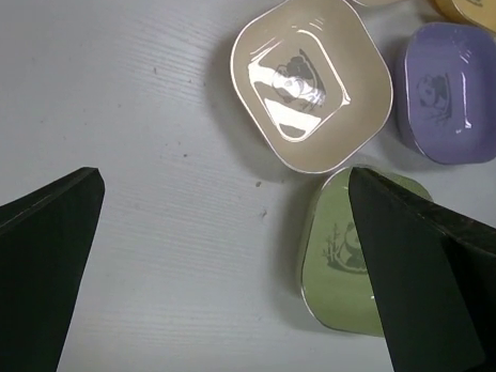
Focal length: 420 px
To bring the purple plate at (452,97) to the horizontal middle of the image, push it to the left.
If the robot picked up the purple plate at (452,97), it would carry it to the cream plate at (312,81) by moving it to the left in the frame.
